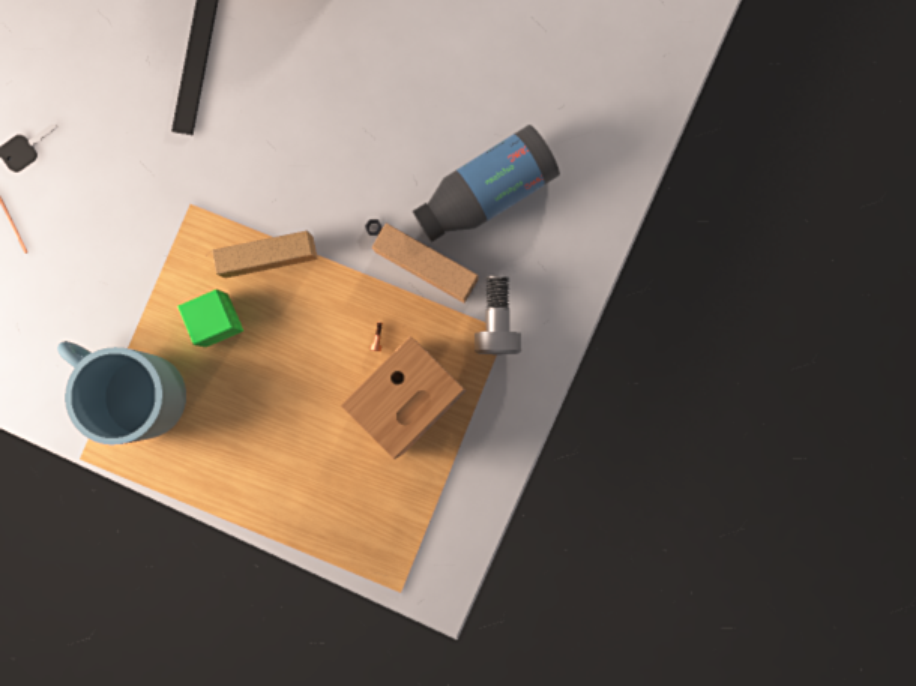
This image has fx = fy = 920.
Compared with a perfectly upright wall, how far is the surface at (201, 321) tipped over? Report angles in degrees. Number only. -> 90
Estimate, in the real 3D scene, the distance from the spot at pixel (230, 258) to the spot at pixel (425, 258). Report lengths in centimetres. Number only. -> 15.8
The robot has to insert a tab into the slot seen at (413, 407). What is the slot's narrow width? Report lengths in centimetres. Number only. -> 1.3
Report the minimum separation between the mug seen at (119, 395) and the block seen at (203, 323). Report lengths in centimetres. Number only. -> 2.8
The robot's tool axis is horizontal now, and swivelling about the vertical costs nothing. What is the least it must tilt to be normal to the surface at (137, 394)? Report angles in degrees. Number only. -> 90
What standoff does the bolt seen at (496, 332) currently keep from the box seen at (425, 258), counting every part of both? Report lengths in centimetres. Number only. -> 0.6
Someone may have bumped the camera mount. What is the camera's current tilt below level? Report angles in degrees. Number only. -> 86
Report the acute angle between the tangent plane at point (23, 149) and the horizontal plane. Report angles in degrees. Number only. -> 1
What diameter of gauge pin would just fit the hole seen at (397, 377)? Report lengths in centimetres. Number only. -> 1.1
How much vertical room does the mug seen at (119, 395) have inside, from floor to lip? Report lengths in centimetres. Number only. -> 5.9
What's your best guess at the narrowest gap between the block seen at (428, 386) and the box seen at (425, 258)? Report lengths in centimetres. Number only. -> 4.7
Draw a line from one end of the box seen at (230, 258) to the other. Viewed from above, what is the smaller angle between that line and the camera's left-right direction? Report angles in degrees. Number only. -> 12
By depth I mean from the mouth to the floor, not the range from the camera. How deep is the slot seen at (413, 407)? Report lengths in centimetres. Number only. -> 0.3
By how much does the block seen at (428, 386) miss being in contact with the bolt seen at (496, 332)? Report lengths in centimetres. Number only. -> 2.7
